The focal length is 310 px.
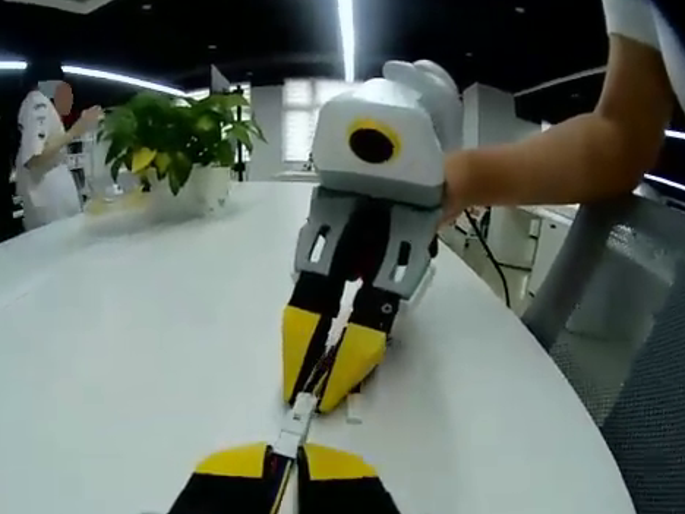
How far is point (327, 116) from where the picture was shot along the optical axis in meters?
0.154

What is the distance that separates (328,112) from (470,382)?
0.183 m

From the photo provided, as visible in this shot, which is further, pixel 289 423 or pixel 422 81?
pixel 422 81

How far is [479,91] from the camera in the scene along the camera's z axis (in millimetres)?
3927

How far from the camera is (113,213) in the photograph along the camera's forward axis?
52.0cm

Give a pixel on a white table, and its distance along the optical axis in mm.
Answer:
(44, 377), 123 mm

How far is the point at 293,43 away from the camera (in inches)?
140.20

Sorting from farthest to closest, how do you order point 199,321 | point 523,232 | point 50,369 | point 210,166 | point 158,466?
point 523,232, point 210,166, point 199,321, point 50,369, point 158,466

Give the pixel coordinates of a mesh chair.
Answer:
(659, 362)

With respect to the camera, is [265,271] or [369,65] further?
[369,65]

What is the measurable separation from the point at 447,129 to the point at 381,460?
0.598 ft

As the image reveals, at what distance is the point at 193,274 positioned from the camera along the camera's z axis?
322 millimetres

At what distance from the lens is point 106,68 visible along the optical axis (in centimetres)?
282.7

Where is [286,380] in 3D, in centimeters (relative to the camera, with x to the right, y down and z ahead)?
(-2.8, 6.2, 14.6)

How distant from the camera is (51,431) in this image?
0.088 m

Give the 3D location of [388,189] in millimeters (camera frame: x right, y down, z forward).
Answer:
(28, -40, 180)

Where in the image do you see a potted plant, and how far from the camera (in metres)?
(176, 150), 0.532 metres

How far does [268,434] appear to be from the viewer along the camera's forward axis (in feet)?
0.421

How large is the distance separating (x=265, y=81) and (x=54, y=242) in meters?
5.094

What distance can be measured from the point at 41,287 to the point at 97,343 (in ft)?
0.698
